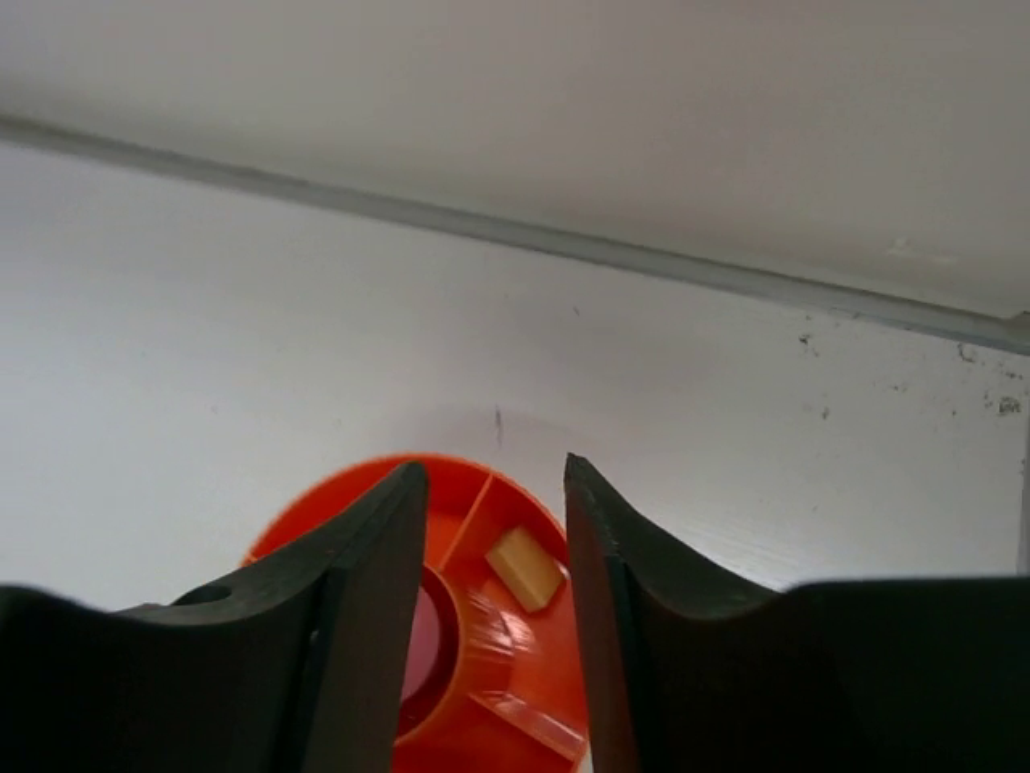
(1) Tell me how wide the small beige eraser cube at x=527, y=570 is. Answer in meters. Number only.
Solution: 0.021
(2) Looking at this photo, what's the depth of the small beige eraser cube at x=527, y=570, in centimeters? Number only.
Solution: 25.3
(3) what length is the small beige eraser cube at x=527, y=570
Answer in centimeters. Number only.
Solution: 3.0
